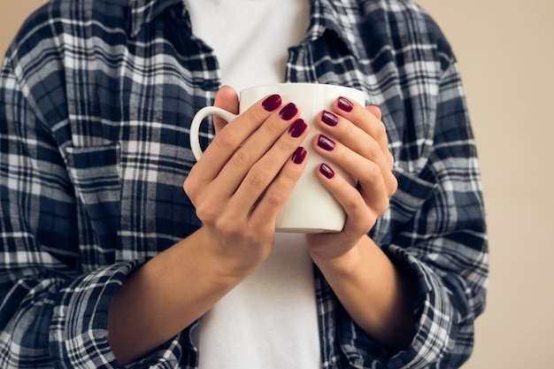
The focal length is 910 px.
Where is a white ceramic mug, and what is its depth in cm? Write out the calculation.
Position in the image: (307, 188)
Edges: (272, 85), (325, 230)
Apparent span = √((325 − 272)² + (230 − 85)²) = 154 px
Actual span ≈ 11.3 cm
Depth = focal length × actual span ÷ apparent span = 910 × 11.3 ÷ 154 = 66.8 cm
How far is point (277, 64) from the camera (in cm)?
90.9
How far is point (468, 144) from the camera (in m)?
0.94
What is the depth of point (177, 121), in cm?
86.9
